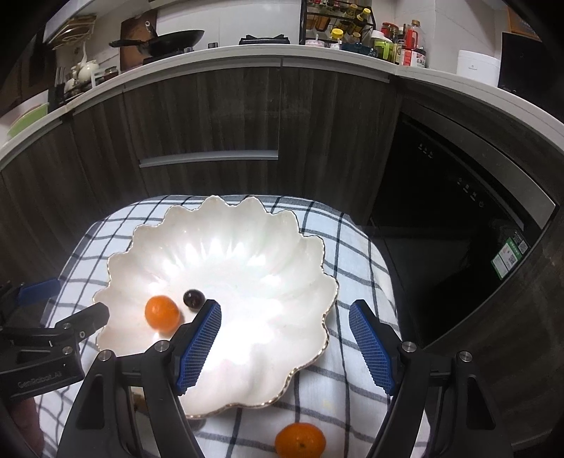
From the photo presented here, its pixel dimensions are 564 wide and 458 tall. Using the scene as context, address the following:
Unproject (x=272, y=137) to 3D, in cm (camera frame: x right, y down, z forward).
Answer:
(-4.4, -36.8, 68.5)

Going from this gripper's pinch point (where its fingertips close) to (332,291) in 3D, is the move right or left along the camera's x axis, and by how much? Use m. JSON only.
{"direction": "right", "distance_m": 0.045}

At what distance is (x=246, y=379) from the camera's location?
7.29 inches

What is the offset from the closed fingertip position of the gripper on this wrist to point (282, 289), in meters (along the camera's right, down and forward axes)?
(-0.005, 0.021, 0.138)

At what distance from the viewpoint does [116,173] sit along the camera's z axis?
2.370 ft

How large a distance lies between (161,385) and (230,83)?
752mm

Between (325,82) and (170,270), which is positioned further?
(325,82)

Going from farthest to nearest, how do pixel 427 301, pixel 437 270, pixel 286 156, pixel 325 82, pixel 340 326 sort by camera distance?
pixel 286 156, pixel 325 82, pixel 427 301, pixel 437 270, pixel 340 326

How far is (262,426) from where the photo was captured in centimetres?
16.0

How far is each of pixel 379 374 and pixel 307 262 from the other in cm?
18.7

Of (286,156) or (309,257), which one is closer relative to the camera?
(309,257)

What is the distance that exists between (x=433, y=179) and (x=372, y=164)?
1.118ft

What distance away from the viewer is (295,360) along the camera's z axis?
0.581 ft

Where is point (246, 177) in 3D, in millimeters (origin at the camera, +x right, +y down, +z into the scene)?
(-150, -253, 797)

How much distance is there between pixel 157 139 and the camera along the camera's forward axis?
2.132 feet

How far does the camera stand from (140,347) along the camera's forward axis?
190mm

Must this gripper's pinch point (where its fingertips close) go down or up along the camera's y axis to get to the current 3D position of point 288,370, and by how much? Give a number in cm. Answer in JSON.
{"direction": "down", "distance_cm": 7.3}

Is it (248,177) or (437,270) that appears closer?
(437,270)

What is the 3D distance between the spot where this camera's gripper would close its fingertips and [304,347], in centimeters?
8.3

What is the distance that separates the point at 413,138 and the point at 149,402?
0.723 m

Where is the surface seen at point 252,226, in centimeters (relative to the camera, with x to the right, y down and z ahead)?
(-4.7, -2.5, 30.7)

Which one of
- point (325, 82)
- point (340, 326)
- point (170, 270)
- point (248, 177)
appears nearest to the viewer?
point (340, 326)

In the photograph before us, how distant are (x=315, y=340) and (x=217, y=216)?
223 millimetres

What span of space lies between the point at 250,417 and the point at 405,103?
82.5 centimetres

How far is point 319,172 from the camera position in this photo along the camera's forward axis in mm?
787

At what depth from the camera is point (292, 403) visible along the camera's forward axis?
18.0cm

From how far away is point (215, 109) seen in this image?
1.960ft
